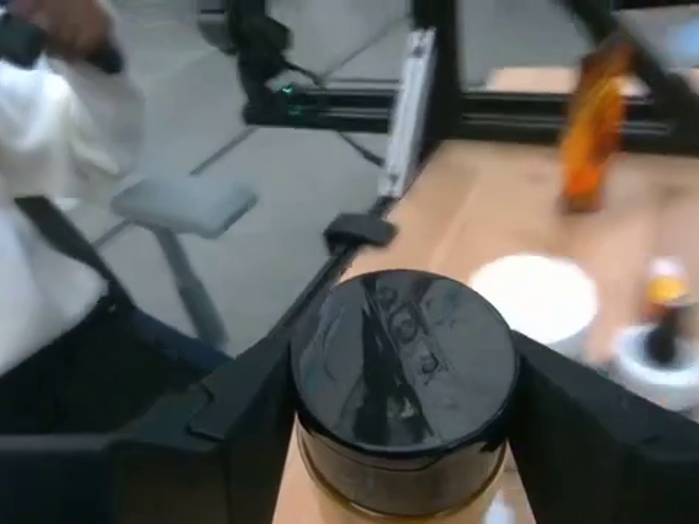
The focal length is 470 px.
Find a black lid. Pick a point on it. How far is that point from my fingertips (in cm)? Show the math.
Where the fingertips would meet: pixel (406, 345), depth ~ 10.9 cm
Black lid: pixel (408, 361), depth ~ 8.6 cm
Ahead = object depth - fingertip depth = 8.6 - 10.9 = -2.3 cm
Right of the fingertips ~ -0.2 cm
Down from the fingertips ~ -0.1 cm
Straight-line distance = sqrt(ahead**2 + right**2 + down**2) = sqrt((-2.3)**2 + (-0.2)**2 + (-0.1)**2) = 2.3 cm
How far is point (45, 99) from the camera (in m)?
0.52
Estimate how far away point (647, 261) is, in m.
0.31
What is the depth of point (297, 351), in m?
0.09
